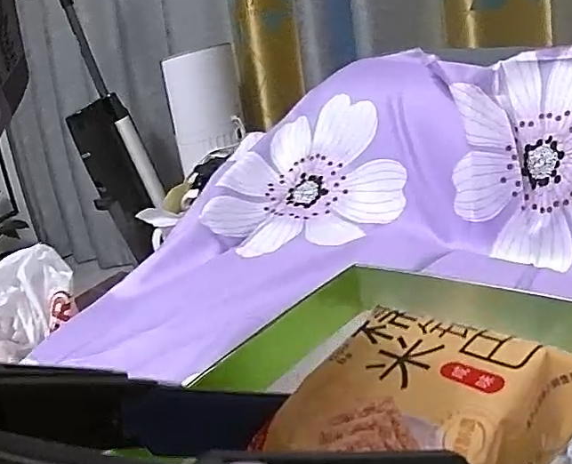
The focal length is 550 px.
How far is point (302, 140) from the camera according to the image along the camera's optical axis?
27.73 inches

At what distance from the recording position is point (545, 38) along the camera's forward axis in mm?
882

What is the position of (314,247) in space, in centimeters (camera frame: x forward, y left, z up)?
(57.5, -3.0, -1.6)

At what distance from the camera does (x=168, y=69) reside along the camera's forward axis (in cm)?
118.7

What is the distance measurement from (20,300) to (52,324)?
0.070m

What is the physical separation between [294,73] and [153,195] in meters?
0.499

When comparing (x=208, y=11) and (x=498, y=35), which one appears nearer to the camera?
(x=498, y=35)

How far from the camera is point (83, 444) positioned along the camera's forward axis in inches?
4.86

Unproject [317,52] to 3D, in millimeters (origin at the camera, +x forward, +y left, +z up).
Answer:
(1100, -48, 376)

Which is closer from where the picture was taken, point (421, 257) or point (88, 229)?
point (421, 257)

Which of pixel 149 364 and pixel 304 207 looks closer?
pixel 149 364

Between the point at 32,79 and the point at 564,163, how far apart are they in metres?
2.075

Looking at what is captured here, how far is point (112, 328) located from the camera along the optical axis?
0.508 meters

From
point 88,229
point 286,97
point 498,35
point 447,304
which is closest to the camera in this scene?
point 447,304

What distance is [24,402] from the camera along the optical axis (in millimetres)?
116

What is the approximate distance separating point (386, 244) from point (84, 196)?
1.704m

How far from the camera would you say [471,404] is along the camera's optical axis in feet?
0.363

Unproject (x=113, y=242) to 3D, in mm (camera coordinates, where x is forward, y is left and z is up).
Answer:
(1982, 646, -11)

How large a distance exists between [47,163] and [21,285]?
147.7 centimetres

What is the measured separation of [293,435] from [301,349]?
198mm

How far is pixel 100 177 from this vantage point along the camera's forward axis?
139.1cm

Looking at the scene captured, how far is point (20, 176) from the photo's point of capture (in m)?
2.326

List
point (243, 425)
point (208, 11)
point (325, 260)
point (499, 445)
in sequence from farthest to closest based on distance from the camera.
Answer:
point (208, 11) → point (325, 260) → point (243, 425) → point (499, 445)
